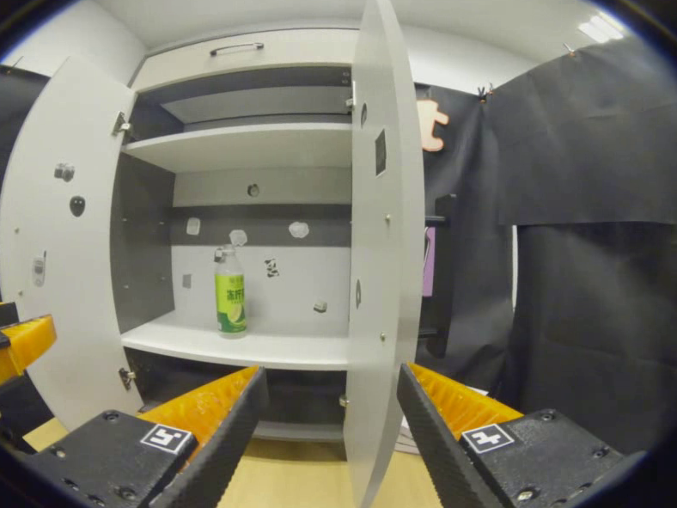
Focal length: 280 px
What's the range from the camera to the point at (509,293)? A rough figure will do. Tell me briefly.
0.95 meters.

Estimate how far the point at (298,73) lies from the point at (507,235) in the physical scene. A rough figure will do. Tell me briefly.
My estimate is 0.97 meters.

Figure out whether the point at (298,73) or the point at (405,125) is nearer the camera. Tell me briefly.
The point at (405,125), I think.

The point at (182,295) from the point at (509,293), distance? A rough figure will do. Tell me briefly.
~1.16 meters

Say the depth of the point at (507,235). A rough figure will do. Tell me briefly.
The point at (507,235) sits about 0.96 meters away.

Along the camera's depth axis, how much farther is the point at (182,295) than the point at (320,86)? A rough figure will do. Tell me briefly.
0.14 meters, approximately.

